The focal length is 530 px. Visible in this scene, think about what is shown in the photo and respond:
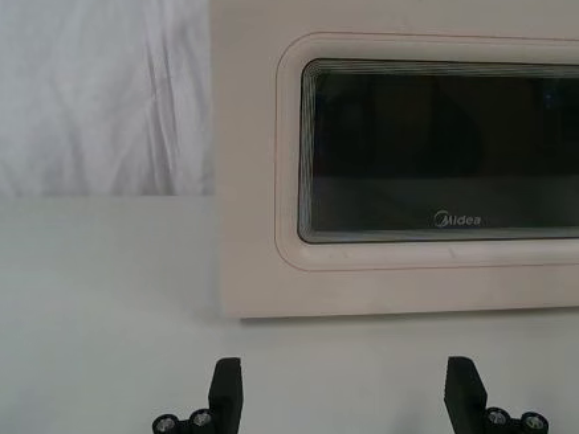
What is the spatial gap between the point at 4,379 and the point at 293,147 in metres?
0.246

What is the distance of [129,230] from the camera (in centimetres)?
55.7

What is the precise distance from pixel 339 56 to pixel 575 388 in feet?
0.872

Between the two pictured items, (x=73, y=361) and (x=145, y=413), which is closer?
(x=145, y=413)

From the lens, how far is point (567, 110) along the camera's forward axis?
0.340m

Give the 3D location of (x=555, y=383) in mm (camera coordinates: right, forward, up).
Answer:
(179, 347, -112)

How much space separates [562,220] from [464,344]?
11.7 centimetres

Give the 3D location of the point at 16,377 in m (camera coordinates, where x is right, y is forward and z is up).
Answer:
(-0.182, 0.361, -0.107)

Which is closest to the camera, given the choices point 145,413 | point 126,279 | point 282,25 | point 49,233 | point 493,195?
point 282,25

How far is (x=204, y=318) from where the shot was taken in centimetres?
41.9

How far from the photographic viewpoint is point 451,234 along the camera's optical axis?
37.6 centimetres

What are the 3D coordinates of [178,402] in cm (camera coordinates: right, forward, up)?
(-7.0, 33.9, -11.7)

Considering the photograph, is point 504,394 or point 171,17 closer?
point 504,394

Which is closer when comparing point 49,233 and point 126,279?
point 126,279

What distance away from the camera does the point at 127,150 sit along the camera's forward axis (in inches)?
26.96

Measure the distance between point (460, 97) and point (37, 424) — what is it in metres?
0.329

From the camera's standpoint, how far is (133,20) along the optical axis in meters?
0.624

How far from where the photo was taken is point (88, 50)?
635 millimetres

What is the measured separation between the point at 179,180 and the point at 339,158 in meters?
0.404

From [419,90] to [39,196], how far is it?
0.553m

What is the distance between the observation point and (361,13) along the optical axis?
0.297m

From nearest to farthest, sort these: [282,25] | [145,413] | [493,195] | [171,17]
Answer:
1. [282,25]
2. [145,413]
3. [493,195]
4. [171,17]

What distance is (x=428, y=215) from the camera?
36.7 centimetres
